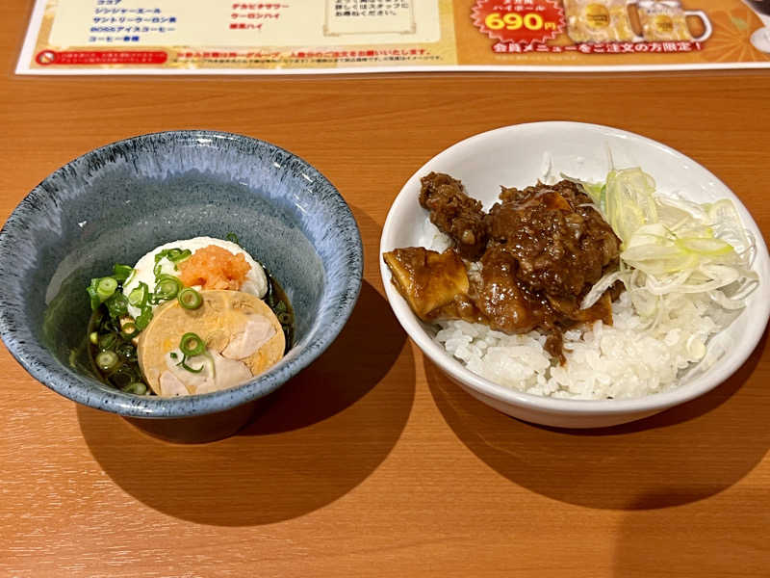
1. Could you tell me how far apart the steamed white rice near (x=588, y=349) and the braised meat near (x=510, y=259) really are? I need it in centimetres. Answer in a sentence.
The actual distance between the steamed white rice near (x=588, y=349) and the braised meat near (x=510, y=259) is close to 4 cm.
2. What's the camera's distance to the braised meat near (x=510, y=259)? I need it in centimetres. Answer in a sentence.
The photo places the braised meat near (x=510, y=259) at a depth of 34 cm.
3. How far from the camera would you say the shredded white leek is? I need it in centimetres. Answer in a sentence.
Seen from the camera, the shredded white leek lies at a depth of 34 cm.
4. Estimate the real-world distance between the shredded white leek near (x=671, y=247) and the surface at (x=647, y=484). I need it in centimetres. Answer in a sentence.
The straight-line distance between the shredded white leek near (x=671, y=247) and the surface at (x=647, y=484) is 8 cm.
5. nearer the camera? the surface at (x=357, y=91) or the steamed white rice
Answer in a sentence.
Of the surface at (x=357, y=91) and the steamed white rice, the one in front from the camera's view is the steamed white rice.
